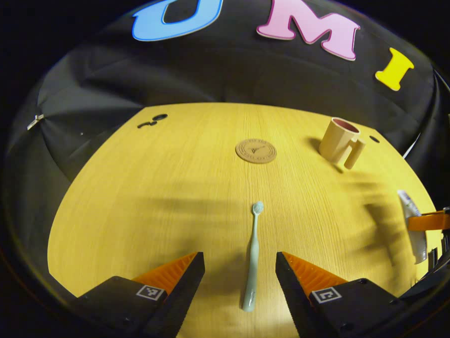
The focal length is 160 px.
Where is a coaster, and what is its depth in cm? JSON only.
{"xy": [255, 151], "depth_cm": 33.5}
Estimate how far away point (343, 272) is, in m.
0.168
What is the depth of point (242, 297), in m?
0.146
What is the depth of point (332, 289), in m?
0.063
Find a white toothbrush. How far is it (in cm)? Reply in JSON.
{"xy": [257, 207], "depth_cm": 22.8}
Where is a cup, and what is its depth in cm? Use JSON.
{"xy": [340, 139], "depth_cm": 29.4}
